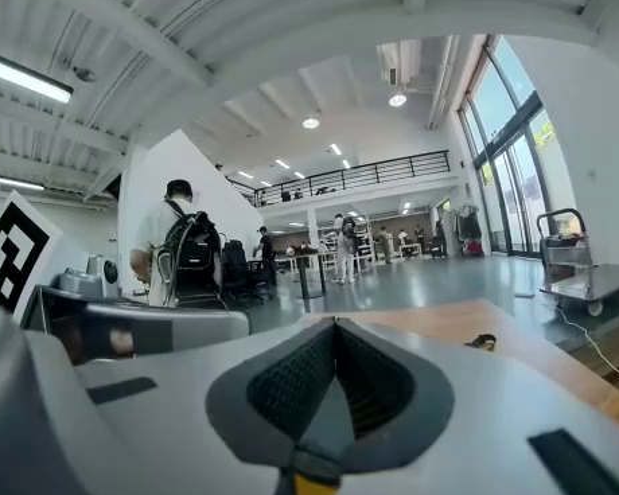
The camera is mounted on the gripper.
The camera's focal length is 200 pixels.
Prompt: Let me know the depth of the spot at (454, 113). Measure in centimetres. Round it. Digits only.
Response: 418

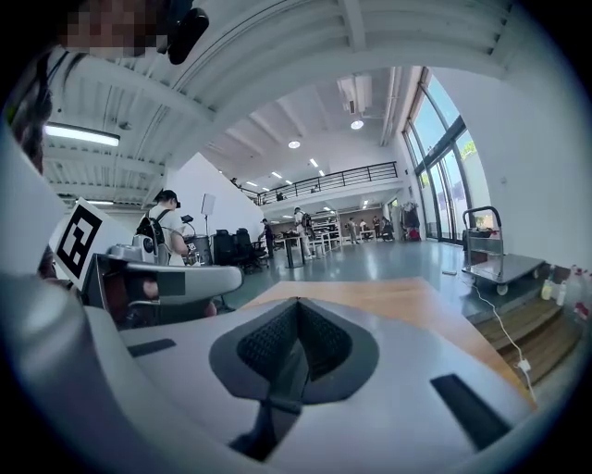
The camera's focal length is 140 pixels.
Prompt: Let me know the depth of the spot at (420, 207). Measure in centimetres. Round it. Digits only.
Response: 412

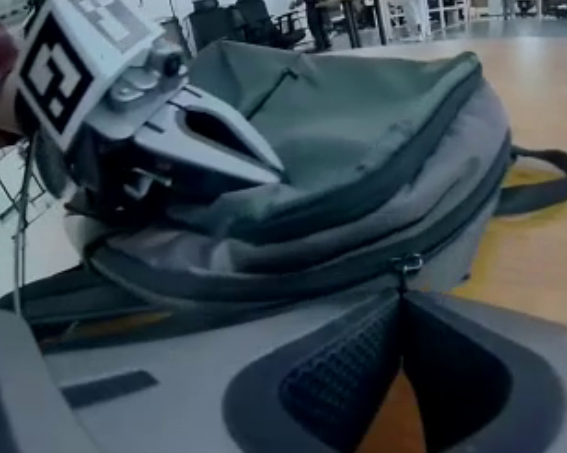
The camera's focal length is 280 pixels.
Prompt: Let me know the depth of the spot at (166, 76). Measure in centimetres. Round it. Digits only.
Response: 20

